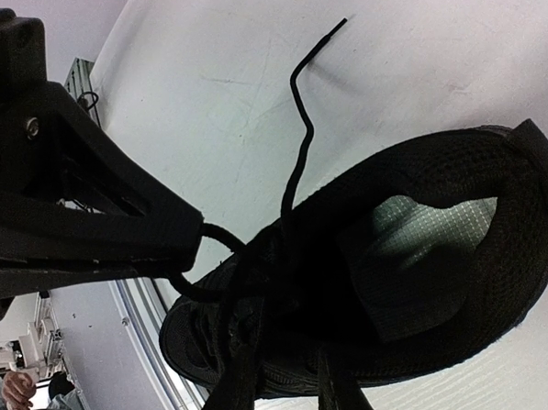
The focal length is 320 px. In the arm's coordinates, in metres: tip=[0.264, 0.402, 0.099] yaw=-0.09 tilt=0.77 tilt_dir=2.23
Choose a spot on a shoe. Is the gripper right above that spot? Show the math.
Shoe: pixel (380, 282)
Spot straight below the gripper: (352, 315)
Error right in the picture ≈ 0.013 m
Error up in the picture ≈ 0.015 m
Picture right, in the arm's axes = (cos(yaw), sin(yaw)) = (cos(-0.09), sin(-0.09)) = (0.996, -0.090)
Picture up, in the arm's axes = (-sin(yaw), cos(yaw)) = (0.090, 0.996)
Move = error right · picture right + error up · picture up = 0.013 · (0.996, -0.090) + 0.015 · (0.090, 0.996) = (0.014, 0.014) m
Target = tip + move = (0.264, 0.402) + (0.014, 0.014) = (0.278, 0.416) m
Length of the move = √(0.014² + 0.014²) = 0.01980 m
Lined up (within 0.02 m)? 0.01980 < 0.02, so yes
